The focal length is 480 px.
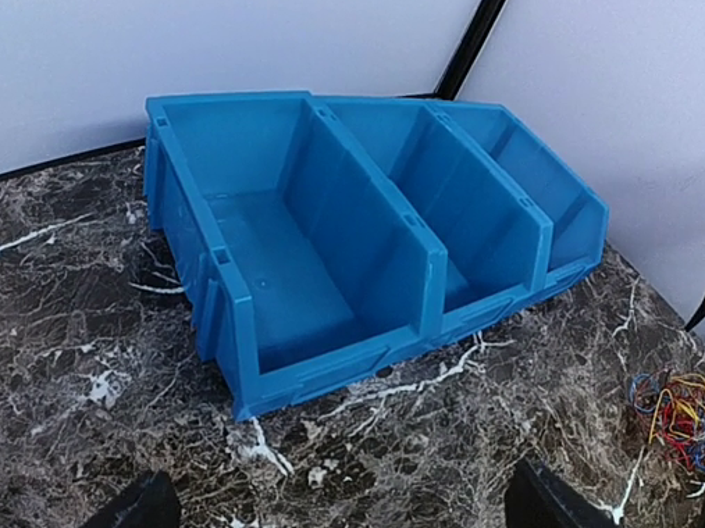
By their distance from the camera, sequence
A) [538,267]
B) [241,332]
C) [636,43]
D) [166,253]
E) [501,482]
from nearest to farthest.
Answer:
[241,332] < [501,482] < [166,253] < [538,267] < [636,43]

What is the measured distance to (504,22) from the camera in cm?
76.3

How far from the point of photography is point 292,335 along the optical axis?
376 millimetres

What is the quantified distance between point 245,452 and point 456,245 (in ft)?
1.00

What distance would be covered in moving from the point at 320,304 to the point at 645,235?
61.8 centimetres

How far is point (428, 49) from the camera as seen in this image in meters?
0.76

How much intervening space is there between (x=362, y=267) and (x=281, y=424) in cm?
14.0

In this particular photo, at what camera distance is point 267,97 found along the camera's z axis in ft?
1.27

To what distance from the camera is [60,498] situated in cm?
23.2

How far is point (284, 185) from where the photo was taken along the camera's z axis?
1.528 ft

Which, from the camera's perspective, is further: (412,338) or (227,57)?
(227,57)

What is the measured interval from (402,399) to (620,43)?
2.173 ft

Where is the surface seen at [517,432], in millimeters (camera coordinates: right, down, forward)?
(148, 151, 391)

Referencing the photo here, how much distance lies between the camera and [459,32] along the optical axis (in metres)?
0.78

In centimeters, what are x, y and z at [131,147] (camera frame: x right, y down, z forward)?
(-23.7, -12.3, 46.3)

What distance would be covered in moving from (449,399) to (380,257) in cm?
13.8

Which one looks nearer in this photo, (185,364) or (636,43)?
(185,364)

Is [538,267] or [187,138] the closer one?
[187,138]

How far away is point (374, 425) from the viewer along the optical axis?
0.35 meters

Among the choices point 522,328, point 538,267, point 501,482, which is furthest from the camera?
point 522,328

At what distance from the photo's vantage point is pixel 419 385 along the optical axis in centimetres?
39.2

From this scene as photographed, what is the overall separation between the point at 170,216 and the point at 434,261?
0.21 m

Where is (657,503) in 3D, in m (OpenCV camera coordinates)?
(0.314, 0.248, 0.380)
